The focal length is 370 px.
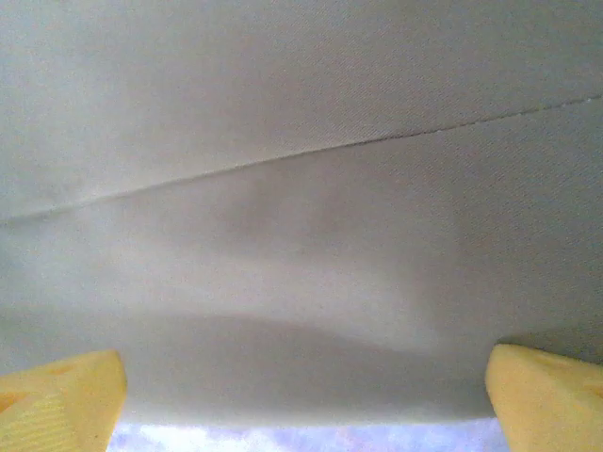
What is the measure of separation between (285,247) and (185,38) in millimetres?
74

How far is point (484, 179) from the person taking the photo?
0.089 meters

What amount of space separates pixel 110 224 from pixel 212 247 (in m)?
0.052

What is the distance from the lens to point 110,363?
88mm

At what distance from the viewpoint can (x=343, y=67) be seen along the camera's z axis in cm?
9.7

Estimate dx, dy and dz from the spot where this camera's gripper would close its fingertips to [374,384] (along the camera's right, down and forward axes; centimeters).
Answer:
(2.1, 1.4, 2.1)

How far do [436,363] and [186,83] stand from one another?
11.6 cm

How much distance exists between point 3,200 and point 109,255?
0.248 ft

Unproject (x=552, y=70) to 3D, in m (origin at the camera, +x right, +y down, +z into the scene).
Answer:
(0.054, -0.034, 0.079)

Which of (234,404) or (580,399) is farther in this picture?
(234,404)

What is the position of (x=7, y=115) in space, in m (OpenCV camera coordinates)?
(-0.133, -0.050, 0.164)

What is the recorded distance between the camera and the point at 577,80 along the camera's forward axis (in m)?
0.078

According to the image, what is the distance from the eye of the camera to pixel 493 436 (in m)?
0.102

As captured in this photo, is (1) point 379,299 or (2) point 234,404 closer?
(1) point 379,299

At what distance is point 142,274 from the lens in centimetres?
14.9

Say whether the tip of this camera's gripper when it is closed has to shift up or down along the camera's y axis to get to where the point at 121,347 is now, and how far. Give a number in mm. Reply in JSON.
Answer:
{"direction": "down", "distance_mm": 20}

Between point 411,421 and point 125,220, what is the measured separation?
0.126 metres

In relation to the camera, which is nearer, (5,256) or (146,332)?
(146,332)

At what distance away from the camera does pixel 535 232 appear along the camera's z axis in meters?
0.087

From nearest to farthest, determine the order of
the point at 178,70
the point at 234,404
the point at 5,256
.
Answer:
the point at 178,70
the point at 234,404
the point at 5,256

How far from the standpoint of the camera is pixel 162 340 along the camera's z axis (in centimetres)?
15.3

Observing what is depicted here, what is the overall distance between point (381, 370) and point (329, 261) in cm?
3.7

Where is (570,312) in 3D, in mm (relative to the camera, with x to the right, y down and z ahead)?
(64, 21, 88)

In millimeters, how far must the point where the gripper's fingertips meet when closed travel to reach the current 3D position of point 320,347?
27

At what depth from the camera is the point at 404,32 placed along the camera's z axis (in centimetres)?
8.9

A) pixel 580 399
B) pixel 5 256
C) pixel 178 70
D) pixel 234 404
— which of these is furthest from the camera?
pixel 5 256

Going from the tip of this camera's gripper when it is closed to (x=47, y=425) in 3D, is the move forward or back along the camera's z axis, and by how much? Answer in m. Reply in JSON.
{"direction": "back", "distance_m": 0.026}
